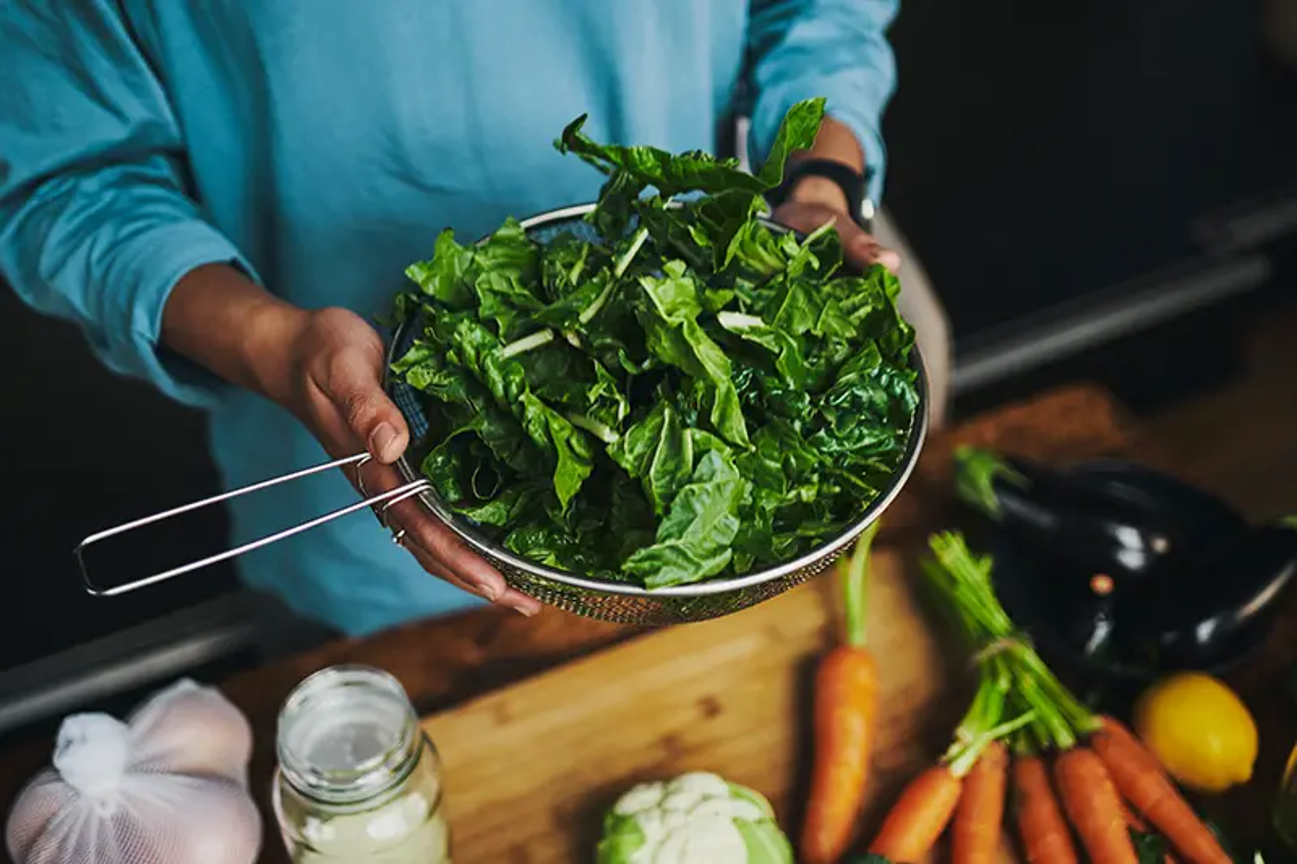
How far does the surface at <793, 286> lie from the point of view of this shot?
89.2 cm or so.
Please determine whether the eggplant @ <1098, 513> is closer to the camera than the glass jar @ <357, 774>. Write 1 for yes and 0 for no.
0
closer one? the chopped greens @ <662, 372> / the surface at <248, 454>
I'd say the chopped greens @ <662, 372>.
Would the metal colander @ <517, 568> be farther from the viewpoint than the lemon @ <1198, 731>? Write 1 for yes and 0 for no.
0
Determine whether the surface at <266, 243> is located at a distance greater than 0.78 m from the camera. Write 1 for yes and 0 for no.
1
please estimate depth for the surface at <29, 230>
It's about 98.1 cm away.
